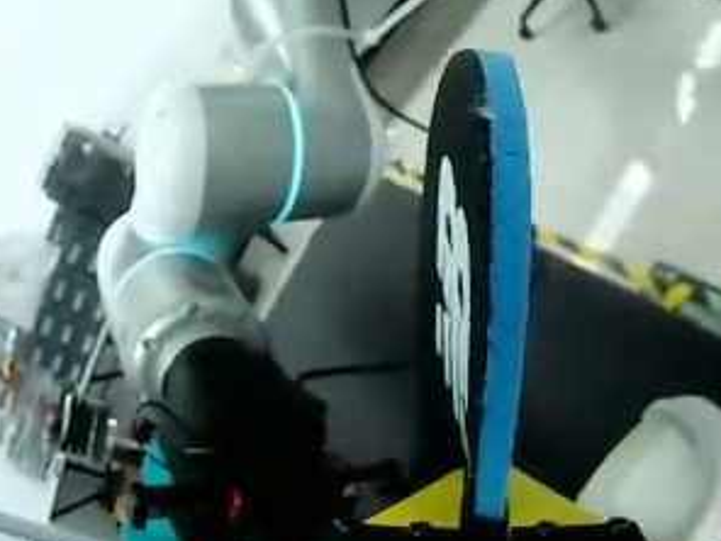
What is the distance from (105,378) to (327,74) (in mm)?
2828

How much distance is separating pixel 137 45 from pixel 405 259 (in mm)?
2605

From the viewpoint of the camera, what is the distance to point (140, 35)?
249.2 cm

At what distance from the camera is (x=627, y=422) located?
34.4cm

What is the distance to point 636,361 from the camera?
1.178 feet

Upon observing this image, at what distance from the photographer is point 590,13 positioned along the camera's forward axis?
1748 mm

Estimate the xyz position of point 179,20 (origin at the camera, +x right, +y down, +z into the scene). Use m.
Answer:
(-1.096, -1.365, 2.544)

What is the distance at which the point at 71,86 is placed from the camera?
7.999 ft

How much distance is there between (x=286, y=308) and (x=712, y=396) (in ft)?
2.17

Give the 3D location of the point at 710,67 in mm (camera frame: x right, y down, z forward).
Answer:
(1029, -646, 1218)

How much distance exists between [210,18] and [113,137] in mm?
843

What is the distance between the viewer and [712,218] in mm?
1054

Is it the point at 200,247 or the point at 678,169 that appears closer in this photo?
the point at 200,247

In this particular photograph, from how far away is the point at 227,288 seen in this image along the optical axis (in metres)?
0.33

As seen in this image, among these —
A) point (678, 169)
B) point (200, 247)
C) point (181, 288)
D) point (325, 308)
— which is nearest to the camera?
point (181, 288)

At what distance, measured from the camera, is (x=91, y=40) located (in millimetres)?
2386

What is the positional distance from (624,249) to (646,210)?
0.13 m

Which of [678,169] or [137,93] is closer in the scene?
[678,169]

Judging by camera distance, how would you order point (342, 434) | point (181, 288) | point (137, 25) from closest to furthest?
1. point (181, 288)
2. point (342, 434)
3. point (137, 25)

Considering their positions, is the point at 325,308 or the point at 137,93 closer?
the point at 325,308

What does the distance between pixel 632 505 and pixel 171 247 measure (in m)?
0.34

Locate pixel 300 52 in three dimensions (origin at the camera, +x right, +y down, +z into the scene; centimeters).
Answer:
(-5.0, -15.6, 35.2)

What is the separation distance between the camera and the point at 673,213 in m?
1.15
